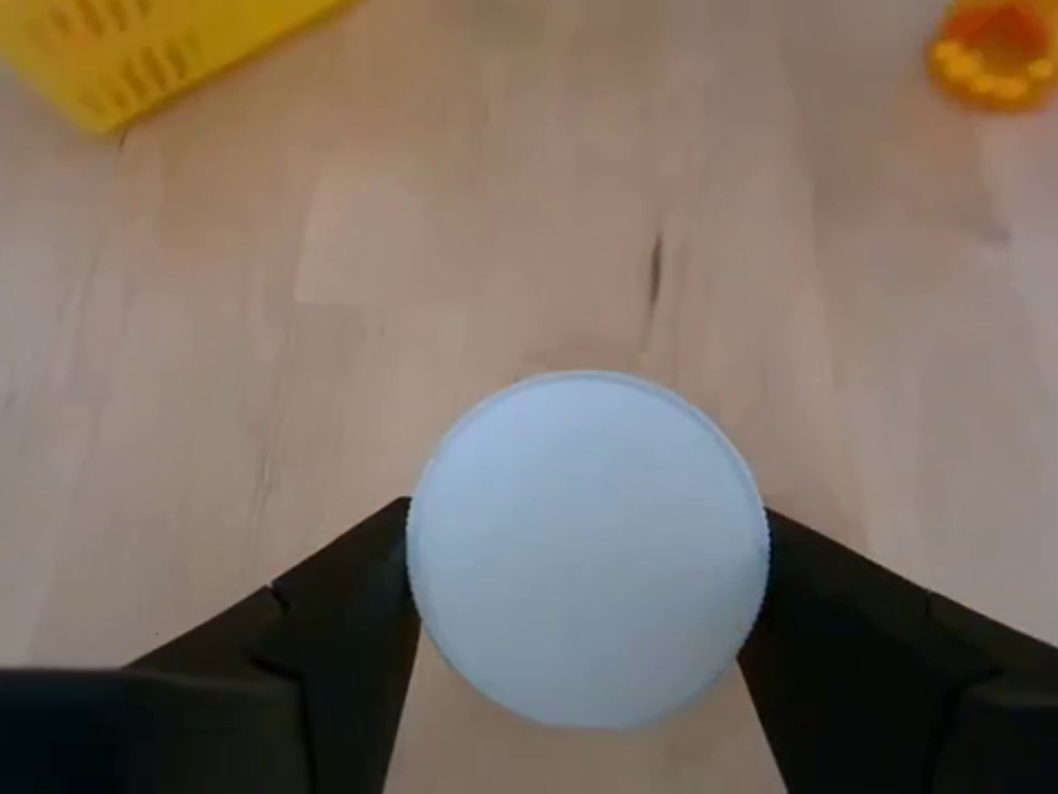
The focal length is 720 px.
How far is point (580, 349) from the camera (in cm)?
17.8
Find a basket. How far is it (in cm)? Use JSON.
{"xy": [111, 56], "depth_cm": 19.4}
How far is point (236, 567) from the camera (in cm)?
16.2
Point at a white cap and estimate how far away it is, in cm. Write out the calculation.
Position in the image: (591, 537)
Edge pixels: (588, 373), (588, 726)
Apparent span = 726 - 373 = 353 px
Actual span ≈ 4.0 cm
Distance from the camera = focal length × actual span / apparent span = 720 × 4.0 / 353 = 8.2 cm
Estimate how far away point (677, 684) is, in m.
0.07
